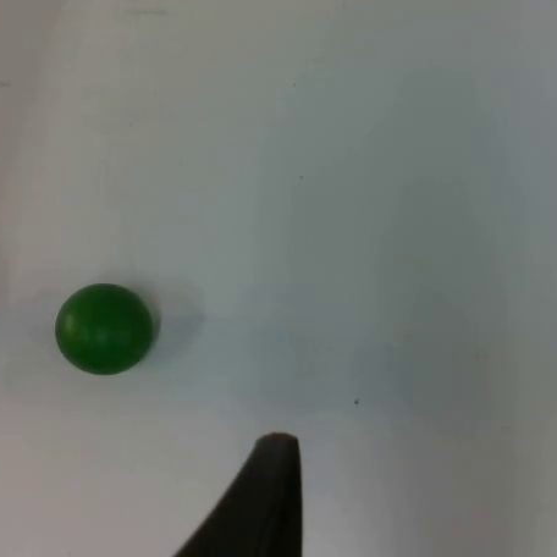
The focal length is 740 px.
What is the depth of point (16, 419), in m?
0.373
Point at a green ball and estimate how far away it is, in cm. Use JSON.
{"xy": [104, 327], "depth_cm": 34.7}
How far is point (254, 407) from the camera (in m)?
0.371
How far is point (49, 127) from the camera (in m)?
0.418
